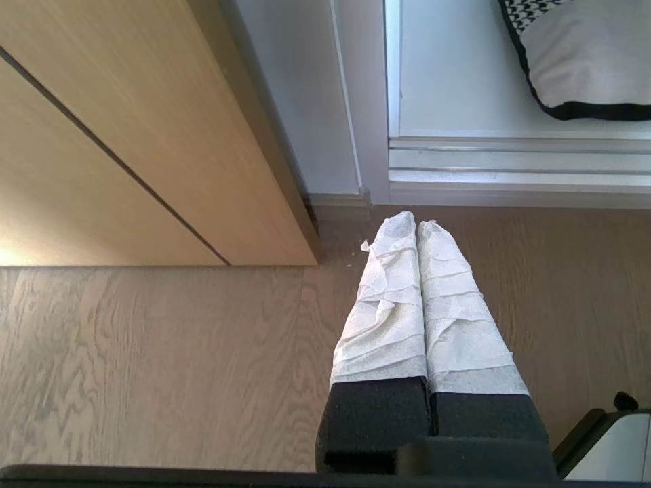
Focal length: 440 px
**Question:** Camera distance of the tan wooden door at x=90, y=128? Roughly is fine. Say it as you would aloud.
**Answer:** Forty-four centimetres

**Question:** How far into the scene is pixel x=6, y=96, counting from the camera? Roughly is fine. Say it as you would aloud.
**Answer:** Forty centimetres

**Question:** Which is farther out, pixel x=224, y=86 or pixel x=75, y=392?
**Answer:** Pixel x=75, y=392

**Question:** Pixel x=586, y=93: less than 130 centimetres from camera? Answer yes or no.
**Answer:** Yes

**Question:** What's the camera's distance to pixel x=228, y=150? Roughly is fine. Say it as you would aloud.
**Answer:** Forty-six centimetres

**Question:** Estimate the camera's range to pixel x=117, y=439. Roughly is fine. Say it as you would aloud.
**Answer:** Seventy-four centimetres

